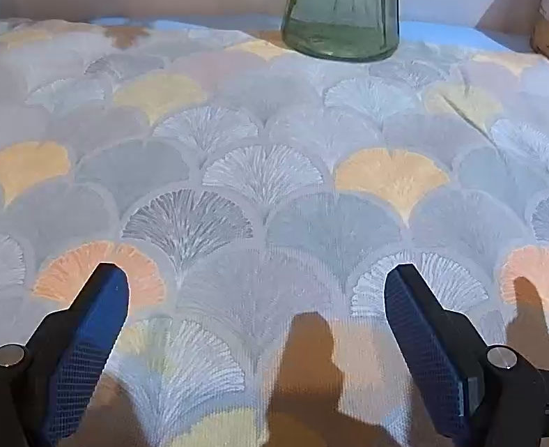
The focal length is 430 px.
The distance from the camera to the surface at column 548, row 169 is two hundred eleven millimetres.
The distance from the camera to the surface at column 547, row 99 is two hundred fifty-nine millimetres.
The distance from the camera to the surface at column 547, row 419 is sixty-six millimetres.
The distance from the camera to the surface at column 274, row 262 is one hundred seventy-two millimetres.
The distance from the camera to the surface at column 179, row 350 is one hundred forty-six millimetres.
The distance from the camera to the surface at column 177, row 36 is three hundred three millimetres.
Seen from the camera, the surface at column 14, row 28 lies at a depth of two hundred ninety millimetres.
